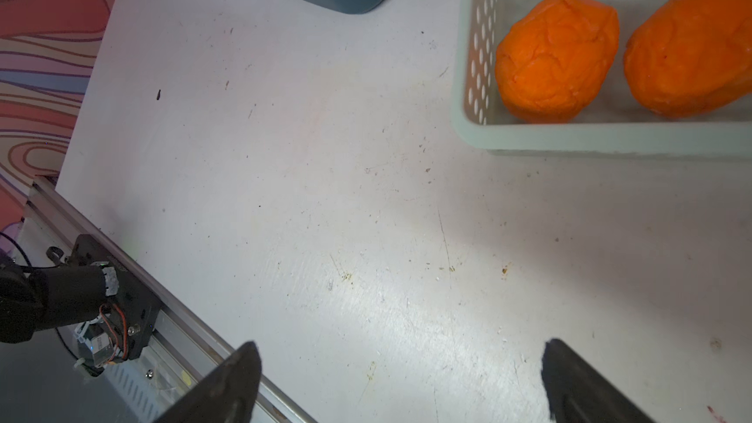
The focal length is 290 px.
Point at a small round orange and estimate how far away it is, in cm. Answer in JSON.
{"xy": [556, 51], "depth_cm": 15.9}
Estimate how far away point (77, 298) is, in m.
0.330
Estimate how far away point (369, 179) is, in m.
0.261
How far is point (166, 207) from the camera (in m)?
0.358
